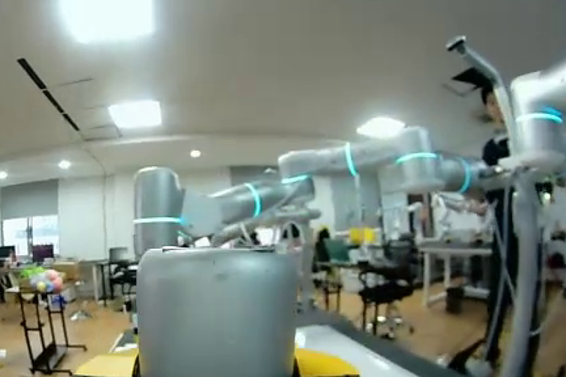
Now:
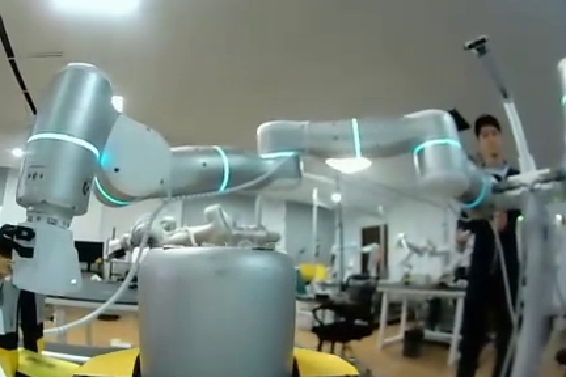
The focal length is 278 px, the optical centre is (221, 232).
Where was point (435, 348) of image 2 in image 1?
[477, 304]
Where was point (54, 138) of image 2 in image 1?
[156, 221]
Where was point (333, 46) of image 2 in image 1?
[342, 28]
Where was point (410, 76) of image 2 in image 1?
[421, 43]
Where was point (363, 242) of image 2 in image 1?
[408, 202]
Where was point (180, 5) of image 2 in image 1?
[191, 18]
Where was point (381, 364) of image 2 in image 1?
[426, 321]
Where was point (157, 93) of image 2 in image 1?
[189, 93]
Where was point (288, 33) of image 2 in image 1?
[298, 23]
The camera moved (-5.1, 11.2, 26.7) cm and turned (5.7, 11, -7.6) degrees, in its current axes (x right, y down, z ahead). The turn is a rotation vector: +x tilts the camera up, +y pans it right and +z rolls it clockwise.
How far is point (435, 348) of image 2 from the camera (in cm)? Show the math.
Match in image 1: (477, 304)
Lens distortion: too large to triangulate
Depth ≈ 234.0 cm
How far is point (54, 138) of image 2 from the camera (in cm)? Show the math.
Match in image 1: (156, 221)
Lens distortion: too large to triangulate
Depth ≈ 25.8 cm
